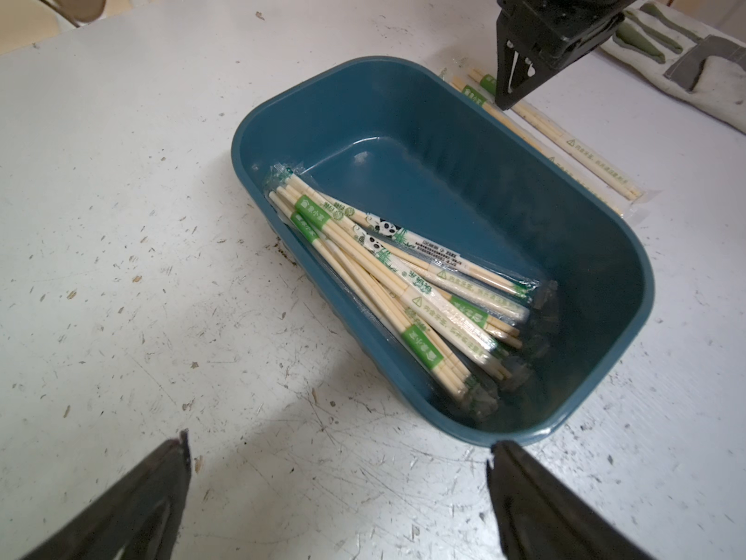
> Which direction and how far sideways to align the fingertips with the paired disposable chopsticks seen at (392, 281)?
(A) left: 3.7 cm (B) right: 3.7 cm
B
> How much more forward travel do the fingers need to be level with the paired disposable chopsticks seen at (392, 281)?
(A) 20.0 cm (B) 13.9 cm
B
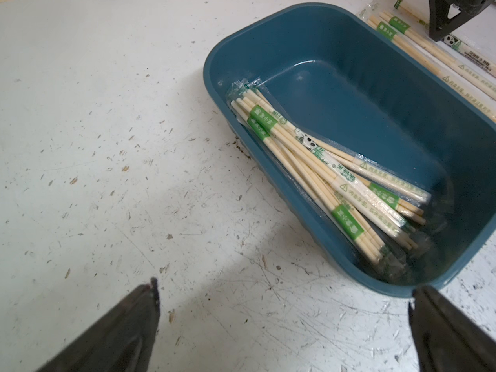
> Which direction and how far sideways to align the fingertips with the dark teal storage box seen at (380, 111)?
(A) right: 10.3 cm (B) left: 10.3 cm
A
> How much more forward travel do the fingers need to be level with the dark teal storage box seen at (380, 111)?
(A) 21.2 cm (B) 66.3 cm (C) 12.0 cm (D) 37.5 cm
A
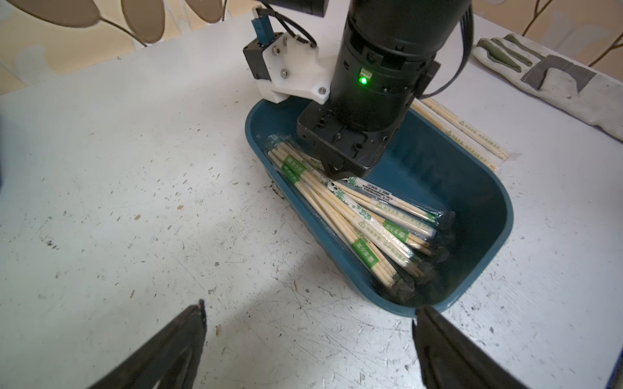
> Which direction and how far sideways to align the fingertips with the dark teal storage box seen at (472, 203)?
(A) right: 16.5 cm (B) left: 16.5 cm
A
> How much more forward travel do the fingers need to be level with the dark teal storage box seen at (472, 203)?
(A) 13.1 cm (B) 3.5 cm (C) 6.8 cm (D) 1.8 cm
A
